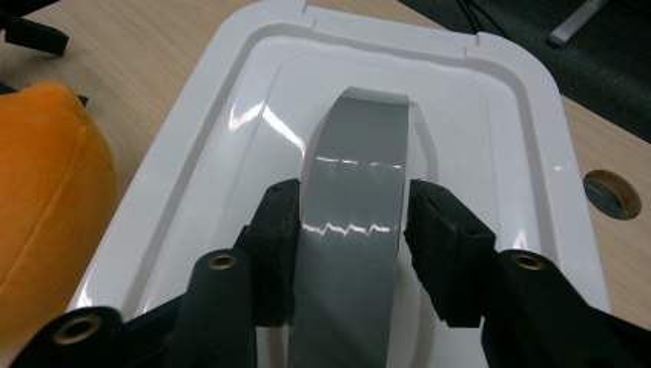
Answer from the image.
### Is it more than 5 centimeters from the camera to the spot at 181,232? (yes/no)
Yes.

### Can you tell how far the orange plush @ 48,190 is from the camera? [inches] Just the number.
6.3

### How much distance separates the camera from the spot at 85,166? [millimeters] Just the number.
179

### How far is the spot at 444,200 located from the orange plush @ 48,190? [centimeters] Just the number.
18.1

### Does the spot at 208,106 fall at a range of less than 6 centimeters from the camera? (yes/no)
No.

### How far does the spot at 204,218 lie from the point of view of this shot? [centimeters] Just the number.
12.7

